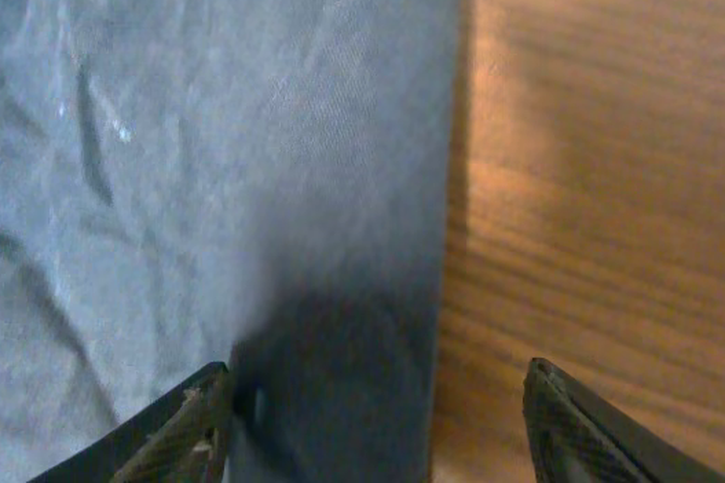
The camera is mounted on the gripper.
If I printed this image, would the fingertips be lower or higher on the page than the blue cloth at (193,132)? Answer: lower
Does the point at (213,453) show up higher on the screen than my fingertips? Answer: no
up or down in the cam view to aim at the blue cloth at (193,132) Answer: up
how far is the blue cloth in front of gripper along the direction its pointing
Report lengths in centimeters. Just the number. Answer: 4.7
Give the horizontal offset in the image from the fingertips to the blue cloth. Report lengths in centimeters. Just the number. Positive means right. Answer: -4.8
